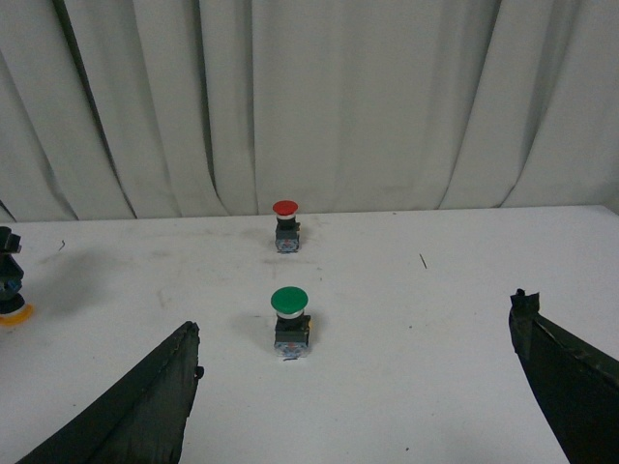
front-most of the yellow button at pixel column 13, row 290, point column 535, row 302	Point column 535, row 302.
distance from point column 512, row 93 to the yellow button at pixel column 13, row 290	73.3 cm.
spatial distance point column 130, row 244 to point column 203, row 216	13.8 cm.
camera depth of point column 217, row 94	57.9 cm.
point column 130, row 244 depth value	65.2 cm.
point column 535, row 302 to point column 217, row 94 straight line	56.7 cm.
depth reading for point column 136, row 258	61.3 cm.
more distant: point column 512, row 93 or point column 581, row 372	Point column 512, row 93.
